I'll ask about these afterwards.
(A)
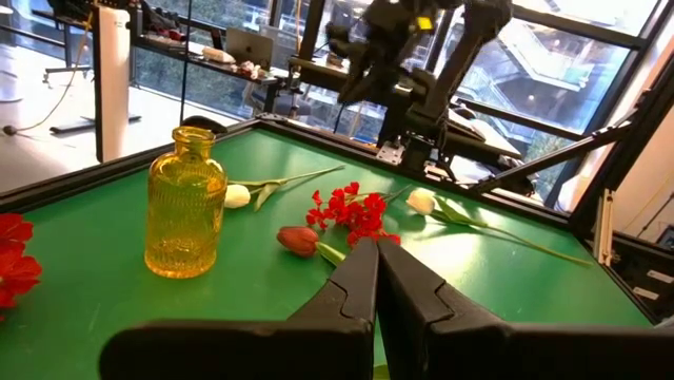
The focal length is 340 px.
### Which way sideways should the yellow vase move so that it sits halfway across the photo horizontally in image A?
right

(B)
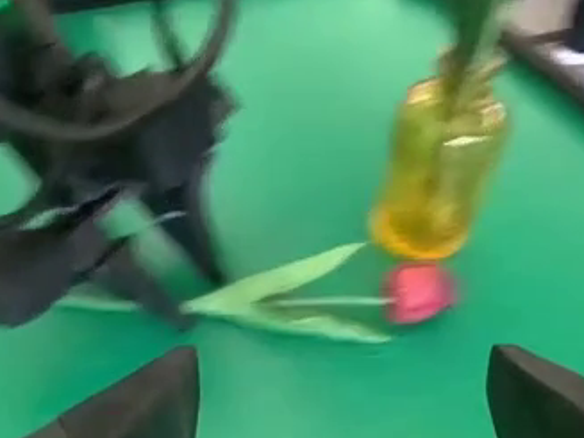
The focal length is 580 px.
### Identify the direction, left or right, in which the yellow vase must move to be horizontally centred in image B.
left

